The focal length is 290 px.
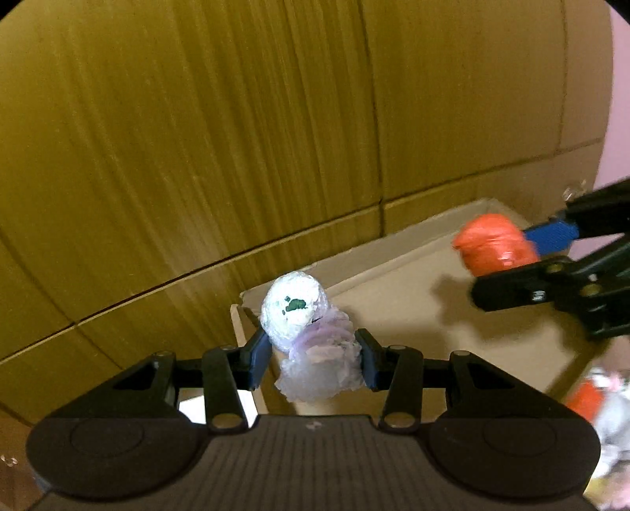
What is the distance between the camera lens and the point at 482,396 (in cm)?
6.0

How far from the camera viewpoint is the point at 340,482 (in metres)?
0.041

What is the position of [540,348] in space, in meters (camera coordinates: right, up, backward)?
(0.192, -0.074, -0.188)

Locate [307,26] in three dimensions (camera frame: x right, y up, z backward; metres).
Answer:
(-0.006, 0.163, -0.153)

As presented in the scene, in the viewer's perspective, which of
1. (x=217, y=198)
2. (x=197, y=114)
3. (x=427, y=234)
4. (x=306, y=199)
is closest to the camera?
(x=197, y=114)

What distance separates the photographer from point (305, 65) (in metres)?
0.172

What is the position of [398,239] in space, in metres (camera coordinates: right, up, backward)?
(0.082, 0.023, -0.283)

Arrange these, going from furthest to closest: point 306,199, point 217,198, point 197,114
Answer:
point 306,199, point 217,198, point 197,114

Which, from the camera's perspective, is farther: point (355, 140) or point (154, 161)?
point (355, 140)

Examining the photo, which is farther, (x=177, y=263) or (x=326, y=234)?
(x=326, y=234)

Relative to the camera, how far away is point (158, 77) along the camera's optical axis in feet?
0.426

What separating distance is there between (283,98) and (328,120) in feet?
0.136

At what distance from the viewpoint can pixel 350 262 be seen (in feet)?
0.887

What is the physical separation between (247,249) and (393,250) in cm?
14.2

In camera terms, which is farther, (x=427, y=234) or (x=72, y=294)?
(x=427, y=234)

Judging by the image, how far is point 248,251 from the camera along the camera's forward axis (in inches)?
9.28

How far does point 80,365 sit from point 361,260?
29.4 centimetres

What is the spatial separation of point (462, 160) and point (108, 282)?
373 millimetres

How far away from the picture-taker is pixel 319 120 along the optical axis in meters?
0.202

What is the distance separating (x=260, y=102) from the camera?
0.173m

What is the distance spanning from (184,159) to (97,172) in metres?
0.061

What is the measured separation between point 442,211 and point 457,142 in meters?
0.082

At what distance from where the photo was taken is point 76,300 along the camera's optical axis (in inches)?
6.71
